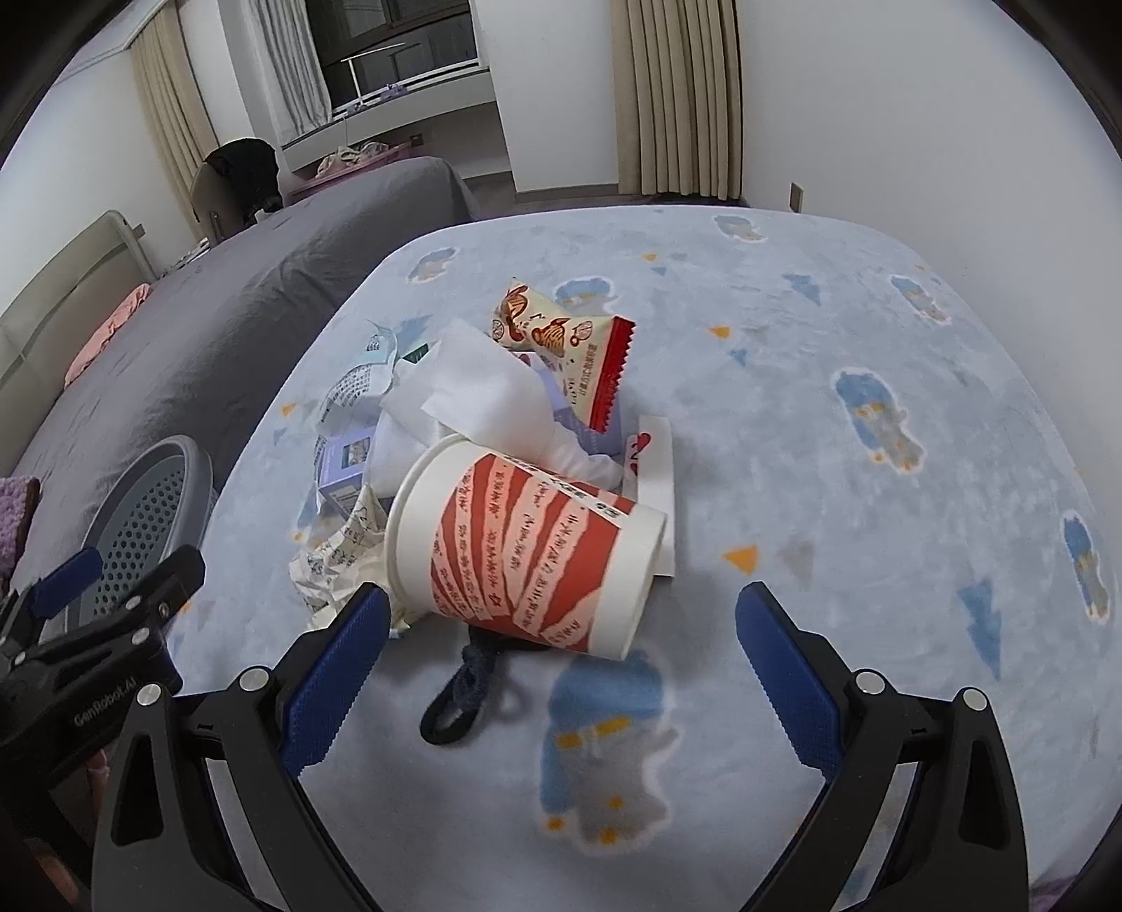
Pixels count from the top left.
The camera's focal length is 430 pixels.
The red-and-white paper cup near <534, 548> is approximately 5.6 centimeters in width.
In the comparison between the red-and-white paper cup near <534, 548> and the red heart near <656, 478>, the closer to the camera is the red-and-white paper cup.
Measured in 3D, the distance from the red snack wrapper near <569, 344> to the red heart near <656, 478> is 7.4 centimeters.
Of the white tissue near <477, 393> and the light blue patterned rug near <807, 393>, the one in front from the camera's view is the white tissue.
